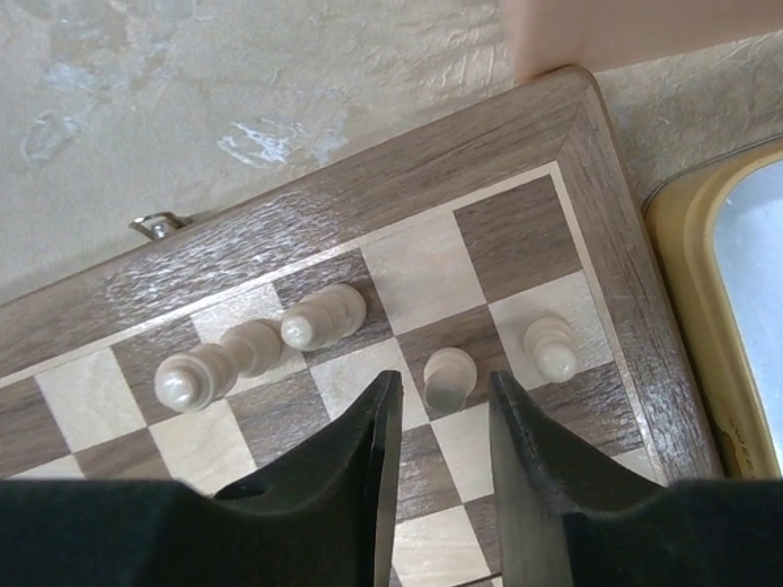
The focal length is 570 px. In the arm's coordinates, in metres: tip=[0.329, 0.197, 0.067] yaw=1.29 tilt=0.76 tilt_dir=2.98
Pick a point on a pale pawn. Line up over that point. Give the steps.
Pale pawn: at (326, 315)
Where the gripper would land: (453, 364)
Gap right in the image ≈ -0.030 m
Gap up in the image ≈ 0.017 m
Image right, in the arm's axes = (cos(yaw), sin(yaw)) = (cos(1.29), sin(1.29)) = (0.277, 0.961)
Image up, in the arm's axes = (-sin(yaw), cos(yaw)) = (-0.961, 0.277)
Move = gap right × image right + gap up × image up = -0.030 × (0.277, 0.961) + 0.017 × (-0.961, 0.277) = (-0.025, -0.024) m
Goal = tip + move = (0.329, 0.197) + (-0.025, -0.024) = (0.304, 0.173) m
Distance to move = √((-0.025)² + (-0.024)²) = 0.035 m
Lined up before moving (within 0.02 m)? 0.035 ≥ 0.02, so no
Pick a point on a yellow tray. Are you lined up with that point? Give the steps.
Yellow tray: at (685, 206)
Where the gripper would land: (453, 364)
Gap right in the image ≈ 0.062 m
Gap up in the image ≈ 0.045 m
Image right, in the arm's axes = (cos(yaw), sin(yaw)) = (cos(1.29), sin(1.29)) = (0.277, 0.961)
Image up, in the arm's axes = (-sin(yaw), cos(yaw)) = (-0.961, 0.277)
Move = gap right × image right + gap up × image up = 0.062 × (0.277, 0.961) + 0.045 × (-0.961, 0.277) = (-0.026, 0.072) m
Goal = tip + move = (0.329, 0.197) + (-0.026, 0.072) = (0.303, 0.269) m
Distance to move = √((-0.026)² + 0.072²) = 0.077 m
Lined up (within 0.02 m)? 0.077 ≥ 0.02, so no
